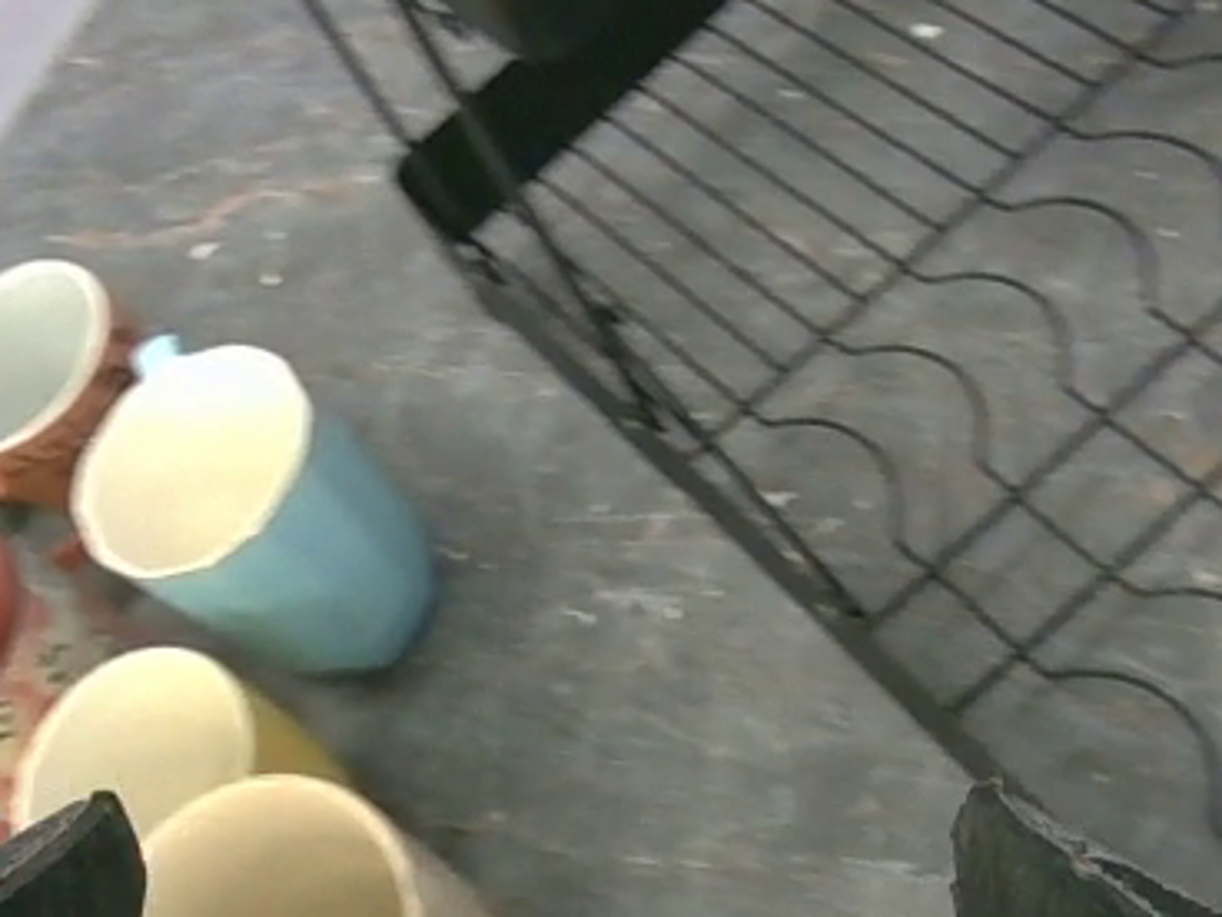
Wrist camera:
If the image were mistakenly rotated 180 degrees, which side of centre would the beige mug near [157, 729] land on, left or right? Answer: Right.
The beige mug would end up on which side, right or left, if the picture were turned through 180°? Answer: Right.
